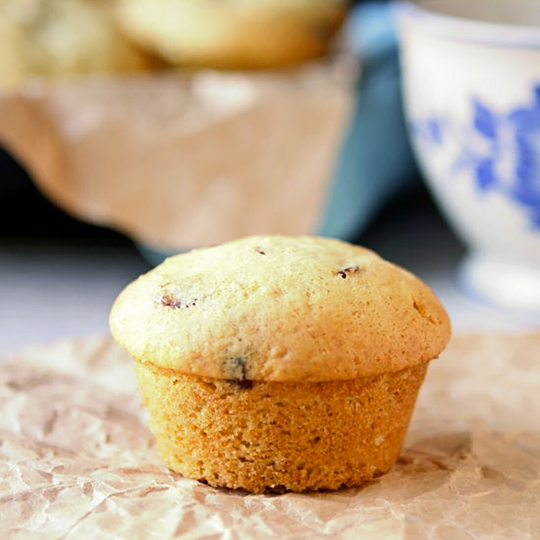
Prompt: what is distance between point <230, 388> and the muffin near <280, 360>
Response: roughly 1.4 cm

Prompt: is the muffin near <280, 360> further away than 15 cm from cam
Write 1 for yes and 0 for no.
Response: 1

Prompt: Give me the depth of point <230, 388>.
Response: Estimated at 33.4 cm.

Prompt: dist point <372, 407> to point <246, 376>?
Response: About 3.2 cm apart.

Prompt: depth from camera for point <369, 274>
Response: Maybe 34.9 cm.

